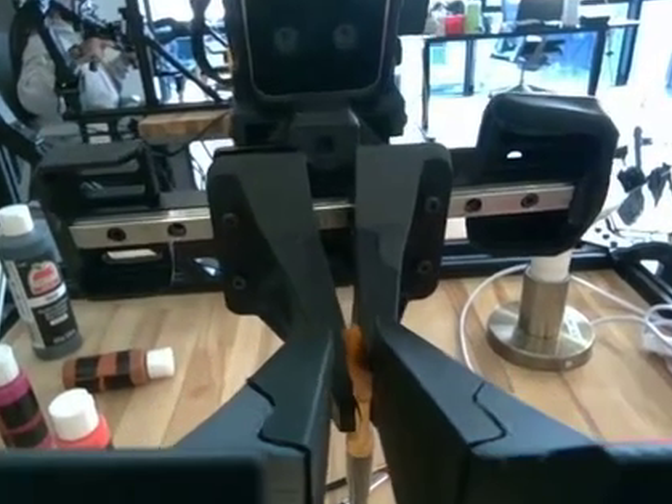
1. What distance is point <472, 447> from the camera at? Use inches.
2.4 inches
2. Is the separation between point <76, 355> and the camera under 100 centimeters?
yep
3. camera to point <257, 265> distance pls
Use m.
0.167 meters
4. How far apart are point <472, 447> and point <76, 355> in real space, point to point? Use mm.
568 millimeters
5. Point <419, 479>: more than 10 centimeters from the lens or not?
nope
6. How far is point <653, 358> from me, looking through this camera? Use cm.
49.7 centimeters
